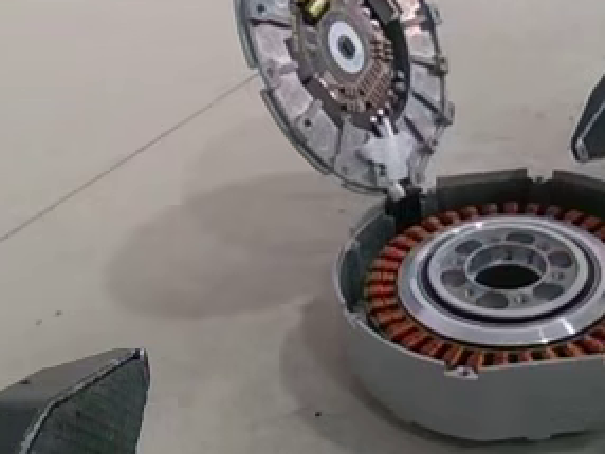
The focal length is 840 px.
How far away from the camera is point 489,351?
19.3 cm

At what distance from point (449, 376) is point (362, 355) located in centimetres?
2.8

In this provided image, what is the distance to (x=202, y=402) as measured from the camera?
0.722 feet

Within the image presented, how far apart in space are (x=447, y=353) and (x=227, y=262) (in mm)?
103

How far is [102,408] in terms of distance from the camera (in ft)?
0.29

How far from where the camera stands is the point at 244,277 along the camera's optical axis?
0.876ft

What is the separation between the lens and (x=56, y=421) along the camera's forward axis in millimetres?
77

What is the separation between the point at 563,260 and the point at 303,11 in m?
0.10

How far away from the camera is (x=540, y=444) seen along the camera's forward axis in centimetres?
18.8

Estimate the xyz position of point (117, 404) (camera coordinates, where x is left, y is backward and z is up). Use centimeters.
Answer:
(2.0, -9.3, -2.0)

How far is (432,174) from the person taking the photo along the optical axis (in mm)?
302

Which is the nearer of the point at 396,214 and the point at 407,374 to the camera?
the point at 407,374

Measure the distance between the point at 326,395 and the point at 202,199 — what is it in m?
0.12

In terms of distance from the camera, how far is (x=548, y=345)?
0.629 ft

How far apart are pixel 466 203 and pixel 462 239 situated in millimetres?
23

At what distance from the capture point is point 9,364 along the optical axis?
250 millimetres

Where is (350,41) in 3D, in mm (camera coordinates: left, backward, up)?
(-15, -248, 54)

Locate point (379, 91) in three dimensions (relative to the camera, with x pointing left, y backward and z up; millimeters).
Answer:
(-24, -253, 40)

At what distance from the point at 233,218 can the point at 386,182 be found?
2.91 inches
